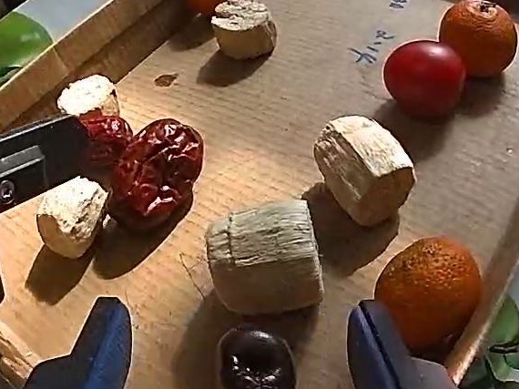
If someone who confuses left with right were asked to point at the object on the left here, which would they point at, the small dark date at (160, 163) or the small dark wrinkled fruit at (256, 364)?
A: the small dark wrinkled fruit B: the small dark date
A

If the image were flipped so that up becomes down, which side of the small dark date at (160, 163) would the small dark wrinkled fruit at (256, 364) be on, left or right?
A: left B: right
B

